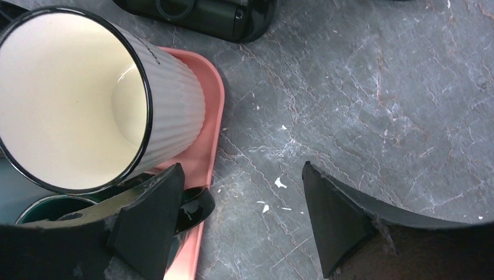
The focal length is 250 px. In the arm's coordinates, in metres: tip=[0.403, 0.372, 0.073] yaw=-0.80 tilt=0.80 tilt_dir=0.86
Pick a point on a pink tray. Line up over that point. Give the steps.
Pink tray: at (196, 158)
Spot straight below the gripper: (251, 154)
Error right in the picture ≈ -0.046 m
Error up in the picture ≈ -0.004 m
Picture right, in the arm's axes = (cos(yaw), sin(yaw)) = (cos(-0.80), sin(-0.80)) = (0.697, -0.717)
Picture up, in the arm's axes = (-sin(yaw), cos(yaw)) = (0.717, 0.697)
Move = error right * picture right + error up * picture up = -0.046 * (0.697, -0.717) + (-0.004) * (0.717, 0.697) = (-0.035, 0.030) m
New position = tip + move = (0.403, 0.372) + (-0.035, 0.030) = (0.368, 0.402) m
Length of the move = sqrt((-0.035)^2 + 0.030^2) = 0.046 m
Lined up already (within 0.02 m)? 0.046 >= 0.02, so no
